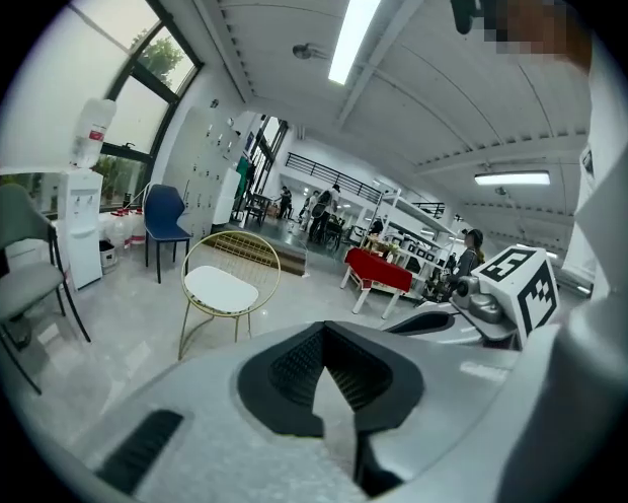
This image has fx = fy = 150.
(1) From the camera, how far is the cushion at (221, 289)? Answer in a sentence.
Solution: The camera is 2.4 feet from the cushion at (221, 289).
(2) Who's farther from the camera here, point (427, 171) or point (183, 302)? Answer in a sentence.
Solution: It's point (427, 171).
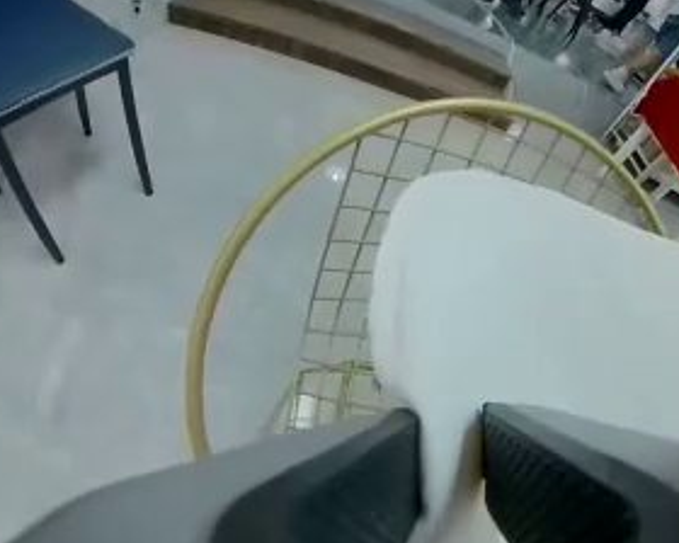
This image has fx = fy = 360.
(3) From the camera, how far is point (289, 253)? Answer in a sentence.
Solution: The camera is 3.3 feet from point (289, 253).
(4) Who's farther from the camera here, point (367, 93) or point (217, 115)? Answer in a sentence.
Solution: It's point (367, 93).
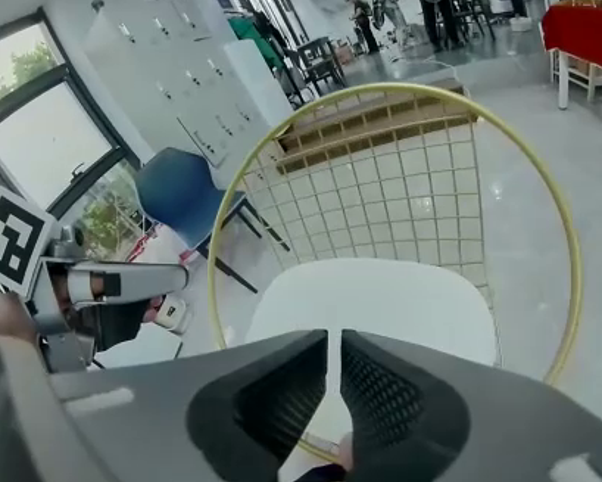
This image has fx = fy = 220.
(5) From the camera, how far is the cushion at (381, 298)? Answer in a sentence.
Solution: The camera is 1.1 feet from the cushion at (381, 298).
(6) Who's farther from the camera here, point (356, 108) or point (162, 171)? Answer in a sentence.
Solution: It's point (356, 108).
